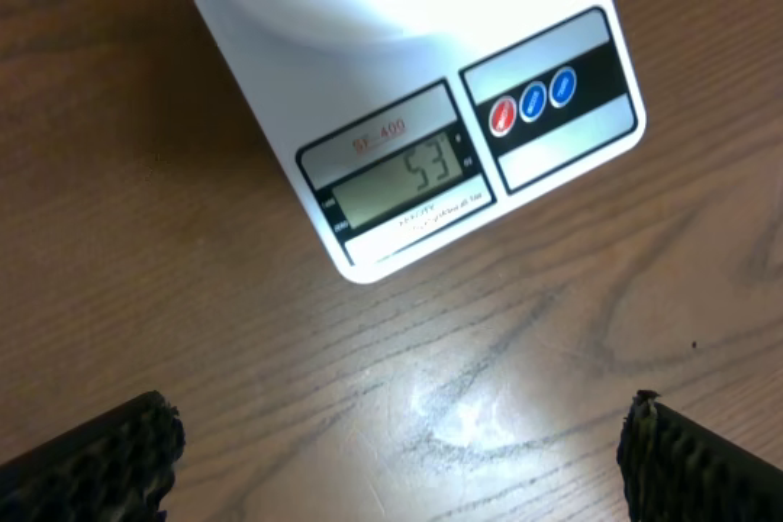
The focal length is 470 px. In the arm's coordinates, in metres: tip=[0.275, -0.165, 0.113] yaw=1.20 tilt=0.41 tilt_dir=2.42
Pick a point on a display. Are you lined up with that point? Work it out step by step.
Display: at (421, 171)
Going straight down, the gripper lands at: (366, 317)
Offset right in the image ≈ 0.022 m
Offset up in the image ≈ 0.063 m
Image right, in the arm's axes = (cos(yaw), sin(yaw)) = (cos(1.20), sin(1.20)) = (0.362, 0.932)
Image up, in the arm's axes = (-sin(yaw), cos(yaw)) = (-0.932, 0.362)
Move = offset right × image right + offset up × image up = 0.022 × (0.362, 0.932) + 0.063 × (-0.932, 0.362) = (-0.051, 0.043) m
New position = tip + move = (0.275, -0.165) + (-0.051, 0.043) = (0.224, -0.122) m
Distance to move = √((-0.051)² + 0.043²) = 0.067 m
Lined up (within 0.02 m)? 0.067 ≥ 0.02, so no
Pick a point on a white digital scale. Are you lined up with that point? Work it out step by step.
White digital scale: at (440, 106)
Going straight down, the gripper lands at: (366, 317)
Offset right in the image ≈ 0.028 m
Offset up in the image ≈ 0.089 m
Image right, in the arm's axes = (cos(yaw), sin(yaw)) = (cos(1.20), sin(1.20)) = (0.362, 0.932)
Image up, in the arm's axes = (-sin(yaw), cos(yaw)) = (-0.932, 0.362)
Move = offset right × image right + offset up × image up = 0.028 × (0.362, 0.932) + 0.089 × (-0.932, 0.362) = (-0.073, 0.058) m
New position = tip + move = (0.275, -0.165) + (-0.073, 0.058) = (0.202, -0.107) m
Distance to move = √((-0.073)² + 0.058²) = 0.093 m
Lined up (within 0.02 m)? 0.093 ≥ 0.02, so no
